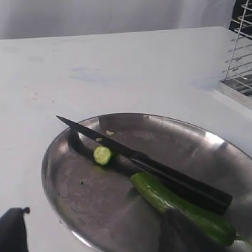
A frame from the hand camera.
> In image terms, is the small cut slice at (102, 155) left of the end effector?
no
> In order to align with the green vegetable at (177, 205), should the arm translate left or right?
right
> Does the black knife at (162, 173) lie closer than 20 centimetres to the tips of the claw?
no
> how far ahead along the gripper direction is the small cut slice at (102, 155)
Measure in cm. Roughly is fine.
26 centimetres
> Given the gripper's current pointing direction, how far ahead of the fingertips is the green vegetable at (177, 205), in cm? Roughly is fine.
18 centimetres
